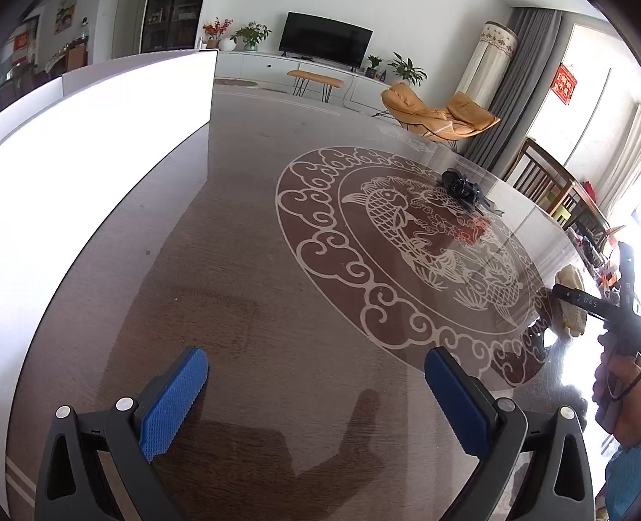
depth at the spot at (x=471, y=86)	73.6 in.
farther of the spot at (x=317, y=429) and the spot at (x=242, y=68)	The spot at (x=242, y=68).
Euclidean distance the spot at (x=105, y=358) to the spot at (x=317, y=429)	4.5 in.
